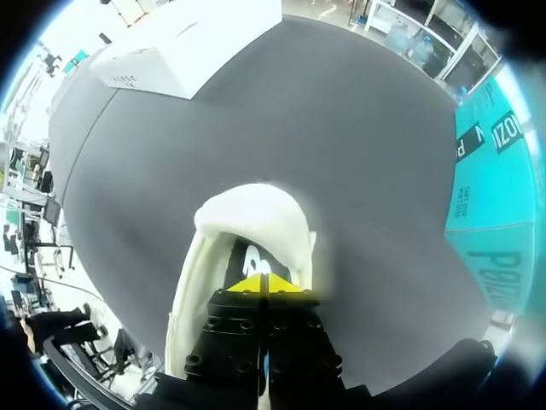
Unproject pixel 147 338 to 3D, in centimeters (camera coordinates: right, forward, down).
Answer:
(-17.6, 16.5, 19.2)

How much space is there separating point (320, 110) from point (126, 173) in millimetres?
277

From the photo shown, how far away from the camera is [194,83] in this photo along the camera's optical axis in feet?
0.631

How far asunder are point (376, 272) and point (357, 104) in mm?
205

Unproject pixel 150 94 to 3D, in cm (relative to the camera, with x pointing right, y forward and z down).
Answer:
(-20.7, 22.2, -19.9)

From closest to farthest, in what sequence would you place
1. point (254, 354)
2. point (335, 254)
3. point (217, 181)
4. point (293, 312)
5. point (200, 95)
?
point (254, 354) < point (293, 312) < point (335, 254) < point (217, 181) < point (200, 95)

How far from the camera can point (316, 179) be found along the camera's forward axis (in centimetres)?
17.6

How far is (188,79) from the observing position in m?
0.181

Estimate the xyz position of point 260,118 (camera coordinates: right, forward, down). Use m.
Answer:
(-0.008, 0.192, -0.103)

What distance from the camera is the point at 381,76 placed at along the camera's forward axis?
0.190 m

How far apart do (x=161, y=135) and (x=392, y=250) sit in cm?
32.0

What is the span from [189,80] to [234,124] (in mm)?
99

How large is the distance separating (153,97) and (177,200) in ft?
0.663

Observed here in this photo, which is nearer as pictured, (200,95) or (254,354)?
(254,354)

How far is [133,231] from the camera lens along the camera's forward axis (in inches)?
7.38

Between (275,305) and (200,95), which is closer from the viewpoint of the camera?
(275,305)

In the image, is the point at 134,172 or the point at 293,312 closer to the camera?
the point at 293,312

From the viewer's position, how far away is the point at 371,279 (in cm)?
15.7

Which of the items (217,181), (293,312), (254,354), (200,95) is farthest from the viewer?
(200,95)

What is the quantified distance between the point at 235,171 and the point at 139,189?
0.451 ft

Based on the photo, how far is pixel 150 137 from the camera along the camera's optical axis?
0.674ft

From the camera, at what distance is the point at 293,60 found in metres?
0.204

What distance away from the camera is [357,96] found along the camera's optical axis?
187 millimetres
